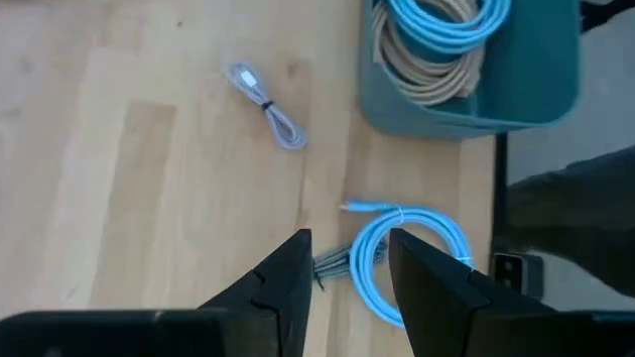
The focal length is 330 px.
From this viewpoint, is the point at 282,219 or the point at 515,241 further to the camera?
the point at 515,241

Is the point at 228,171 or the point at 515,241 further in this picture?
the point at 515,241

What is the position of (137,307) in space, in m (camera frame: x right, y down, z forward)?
(-0.174, 0.124, 0.312)

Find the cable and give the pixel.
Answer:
(267, 103)

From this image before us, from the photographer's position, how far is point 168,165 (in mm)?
335

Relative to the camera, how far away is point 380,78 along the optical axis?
0.282m

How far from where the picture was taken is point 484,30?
13.76 inches

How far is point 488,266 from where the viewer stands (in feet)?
1.246

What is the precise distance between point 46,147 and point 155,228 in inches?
5.16

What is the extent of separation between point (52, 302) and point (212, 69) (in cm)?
27.5

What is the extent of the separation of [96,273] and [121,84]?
19.2 cm

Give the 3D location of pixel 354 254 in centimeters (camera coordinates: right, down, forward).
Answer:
(3.7, 7.7, 33.0)

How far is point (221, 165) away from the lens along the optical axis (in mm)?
344

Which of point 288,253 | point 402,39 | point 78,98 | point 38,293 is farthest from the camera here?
point 402,39

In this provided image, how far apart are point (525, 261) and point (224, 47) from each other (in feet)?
1.297

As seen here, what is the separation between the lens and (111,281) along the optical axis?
12.26 inches

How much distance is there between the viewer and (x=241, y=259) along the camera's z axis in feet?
1.098

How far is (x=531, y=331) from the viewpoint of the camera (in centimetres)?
4.4
